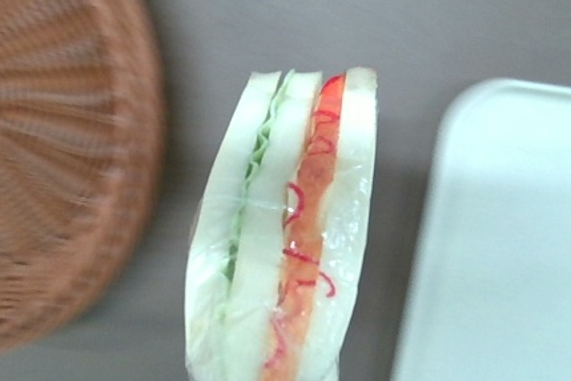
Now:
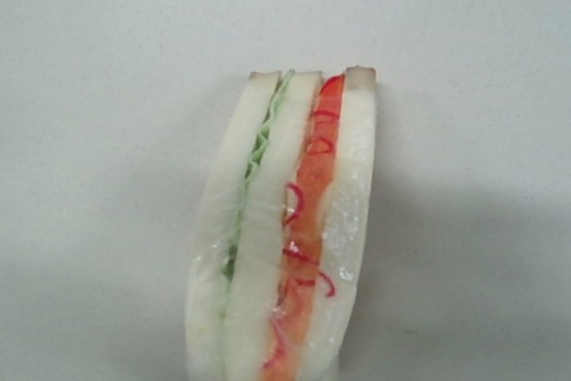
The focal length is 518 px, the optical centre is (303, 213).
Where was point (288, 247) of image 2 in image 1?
moved
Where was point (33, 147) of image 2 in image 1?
[510, 288]
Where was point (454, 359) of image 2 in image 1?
out of view
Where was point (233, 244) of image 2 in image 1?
moved
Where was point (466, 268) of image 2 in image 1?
out of view
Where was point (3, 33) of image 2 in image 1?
[503, 217]
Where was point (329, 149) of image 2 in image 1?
moved
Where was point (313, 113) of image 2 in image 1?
moved
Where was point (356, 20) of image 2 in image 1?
out of view
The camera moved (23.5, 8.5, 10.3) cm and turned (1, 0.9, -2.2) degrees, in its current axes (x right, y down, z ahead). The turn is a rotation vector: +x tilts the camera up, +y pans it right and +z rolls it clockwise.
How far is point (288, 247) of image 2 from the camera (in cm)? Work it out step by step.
In image 1: it moved, so can't triangulate
Depth ≈ 14.7 cm
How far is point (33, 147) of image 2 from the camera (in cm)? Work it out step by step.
In image 1: (510, 288)
Lens distortion: small
Corrected for the turn = (510, 288) rotated by (-1, -0.9, 2.2) degrees = (498, 304)
Shift in x = 498 - 33 = 465 px
Pixels from centre = 498 - 303 = 195 px
Depth = (focal length · move right - pixels from centre · move ahead) / shift = (518 · 23.5 - 195 · 10.3) / 465 = (12173 - 2008.5) / 465 = 10164.5 / 465 = 21.9 cm
